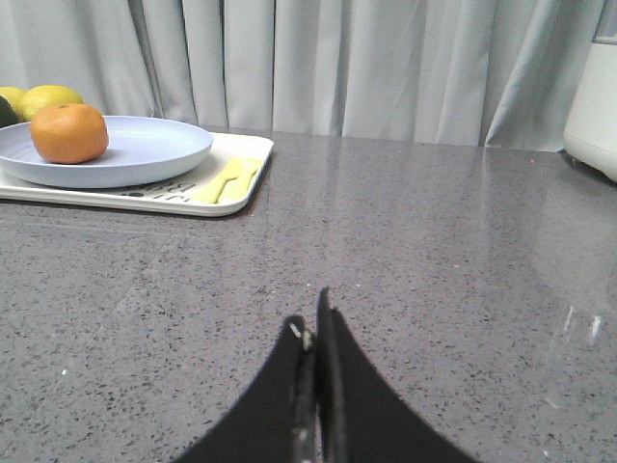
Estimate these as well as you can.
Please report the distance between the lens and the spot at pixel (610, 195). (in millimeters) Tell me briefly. The spot at pixel (610, 195) sits 560 millimeters from the camera.
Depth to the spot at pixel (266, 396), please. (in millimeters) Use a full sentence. The camera is separated from the spot at pixel (266, 396) by 78 millimeters.
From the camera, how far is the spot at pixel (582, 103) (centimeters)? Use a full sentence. Relative to the camera, the spot at pixel (582, 103) sits at a depth of 62.1 centimeters.
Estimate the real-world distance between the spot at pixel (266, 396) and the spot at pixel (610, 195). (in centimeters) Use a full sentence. The 3D distance between the spot at pixel (266, 396) and the spot at pixel (610, 195) comes to 60.7 centimeters.
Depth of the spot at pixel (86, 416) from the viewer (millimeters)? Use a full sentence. From where the picture was taken, the spot at pixel (86, 416) is about 212 millimeters away.
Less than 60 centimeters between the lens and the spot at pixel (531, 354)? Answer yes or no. Yes.
